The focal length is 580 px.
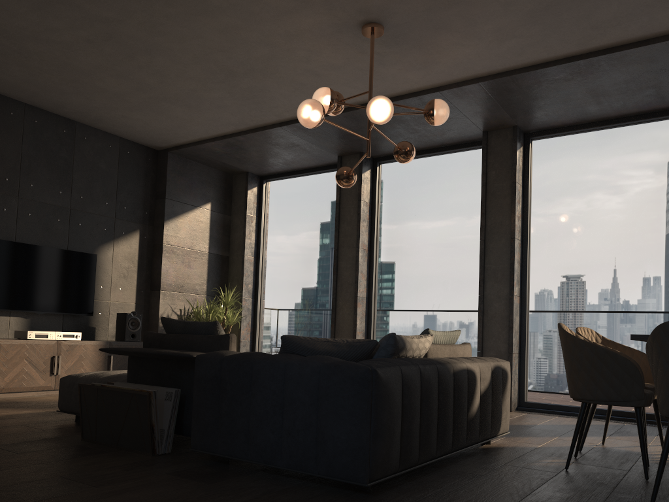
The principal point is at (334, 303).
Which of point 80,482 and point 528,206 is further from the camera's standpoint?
point 528,206

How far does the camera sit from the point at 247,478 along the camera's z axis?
2785mm

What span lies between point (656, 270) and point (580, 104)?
1751 mm

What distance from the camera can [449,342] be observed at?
4006mm

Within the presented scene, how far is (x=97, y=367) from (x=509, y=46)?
201 inches

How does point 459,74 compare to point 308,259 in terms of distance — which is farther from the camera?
point 308,259

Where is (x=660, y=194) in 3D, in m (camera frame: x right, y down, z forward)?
(3.15, -1.06, 5.58)

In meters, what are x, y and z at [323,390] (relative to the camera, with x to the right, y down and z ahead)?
(-0.05, 0.39, 2.60)

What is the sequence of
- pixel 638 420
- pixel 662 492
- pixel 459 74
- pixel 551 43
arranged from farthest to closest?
pixel 459 74, pixel 551 43, pixel 638 420, pixel 662 492

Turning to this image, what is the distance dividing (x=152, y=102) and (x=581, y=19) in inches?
161

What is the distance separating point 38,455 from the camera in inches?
122

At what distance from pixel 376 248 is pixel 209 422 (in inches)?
184

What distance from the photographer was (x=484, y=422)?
3.58 m

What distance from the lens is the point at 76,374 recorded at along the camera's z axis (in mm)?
4265

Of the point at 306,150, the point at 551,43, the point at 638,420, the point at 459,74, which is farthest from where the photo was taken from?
the point at 306,150

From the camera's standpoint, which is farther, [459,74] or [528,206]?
[528,206]

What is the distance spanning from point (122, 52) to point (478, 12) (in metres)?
2.96

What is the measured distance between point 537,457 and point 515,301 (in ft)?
9.04

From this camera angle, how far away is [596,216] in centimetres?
589

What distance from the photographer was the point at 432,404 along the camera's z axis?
292 centimetres

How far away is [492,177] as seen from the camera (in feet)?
20.5

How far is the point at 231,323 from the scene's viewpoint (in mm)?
7629

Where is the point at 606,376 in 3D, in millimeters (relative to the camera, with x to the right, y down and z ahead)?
(1486, 394, 3151)
